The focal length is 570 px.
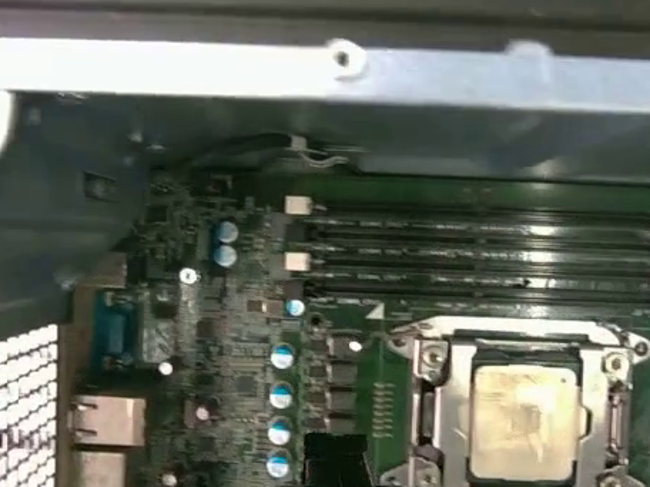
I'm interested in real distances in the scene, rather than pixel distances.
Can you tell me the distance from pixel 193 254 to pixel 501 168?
0.118 m

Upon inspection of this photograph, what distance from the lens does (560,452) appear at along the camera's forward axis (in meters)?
0.215

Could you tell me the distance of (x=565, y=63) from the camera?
0.071 meters

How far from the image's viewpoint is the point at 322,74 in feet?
0.230

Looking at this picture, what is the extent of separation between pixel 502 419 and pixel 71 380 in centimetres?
15.5

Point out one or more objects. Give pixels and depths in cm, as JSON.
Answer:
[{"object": "cpu cover", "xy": [516, 336], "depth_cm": 22.0}]

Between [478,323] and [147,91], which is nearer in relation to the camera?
[147,91]

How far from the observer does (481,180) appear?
215 mm

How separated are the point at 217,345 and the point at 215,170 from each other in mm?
67

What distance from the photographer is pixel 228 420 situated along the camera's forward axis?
0.218m

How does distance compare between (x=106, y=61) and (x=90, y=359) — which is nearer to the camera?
(x=106, y=61)

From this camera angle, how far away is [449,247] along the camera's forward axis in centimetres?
21.9

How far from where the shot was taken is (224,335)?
0.218 metres

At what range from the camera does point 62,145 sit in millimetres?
112

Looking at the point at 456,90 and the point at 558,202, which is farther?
the point at 558,202

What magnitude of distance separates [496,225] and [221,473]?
0.470 feet

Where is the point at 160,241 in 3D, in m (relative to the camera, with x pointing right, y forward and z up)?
(-0.064, 0.217, 0.001)

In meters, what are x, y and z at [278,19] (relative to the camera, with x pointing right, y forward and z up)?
(-0.006, 0.069, 0.028)
